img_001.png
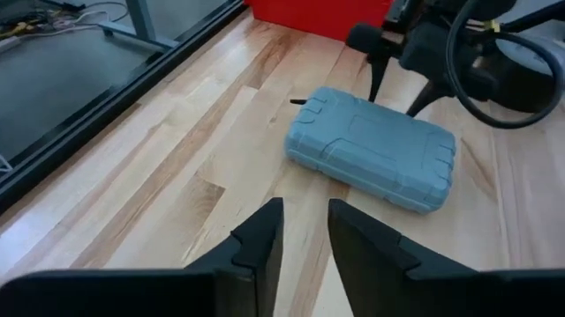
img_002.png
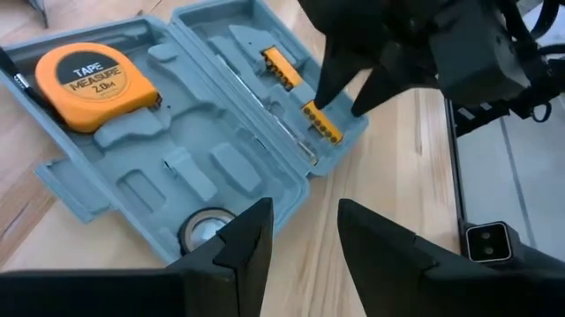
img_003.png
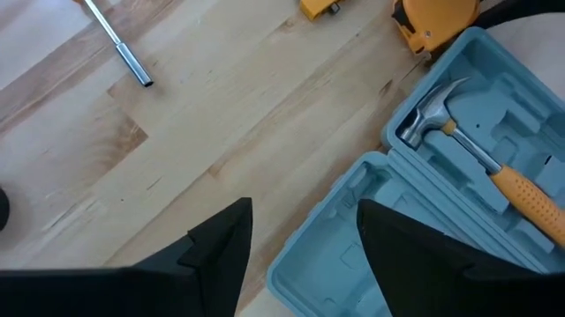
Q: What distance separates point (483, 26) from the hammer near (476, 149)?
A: distance from point (483, 26) to the hammer near (476, 149) is roughly 0.098 meters
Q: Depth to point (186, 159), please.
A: The range from the camera to point (186, 159) is 0.211 meters.
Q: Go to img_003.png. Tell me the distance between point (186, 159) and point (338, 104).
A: A straight line from point (186, 159) to point (338, 104) would be 0.124 meters long.
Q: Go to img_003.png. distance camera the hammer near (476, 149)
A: The depth of the hammer near (476, 149) is 0.216 meters.
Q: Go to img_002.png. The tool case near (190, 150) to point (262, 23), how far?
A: Between the tool case near (190, 150) and point (262, 23), the distance is 0.190 meters.
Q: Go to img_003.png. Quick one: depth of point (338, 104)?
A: The camera sees point (338, 104) at a depth of 0.227 meters.
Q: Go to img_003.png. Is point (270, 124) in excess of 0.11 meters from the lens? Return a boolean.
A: True
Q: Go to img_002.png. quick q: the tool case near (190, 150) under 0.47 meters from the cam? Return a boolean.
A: True
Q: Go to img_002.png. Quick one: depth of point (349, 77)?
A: Point (349, 77) appears at a camera distance of 0.229 meters.
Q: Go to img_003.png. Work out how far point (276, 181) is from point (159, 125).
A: The Euclidean distance from point (276, 181) to point (159, 125) measures 0.096 meters.
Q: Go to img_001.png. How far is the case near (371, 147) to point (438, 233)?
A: The straight-line distance between the case near (371, 147) and point (438, 233) is 0.129 meters.
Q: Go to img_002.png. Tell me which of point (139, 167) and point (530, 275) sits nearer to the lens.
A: Checking point (139, 167) against point (530, 275), the one with less depth is point (530, 275).
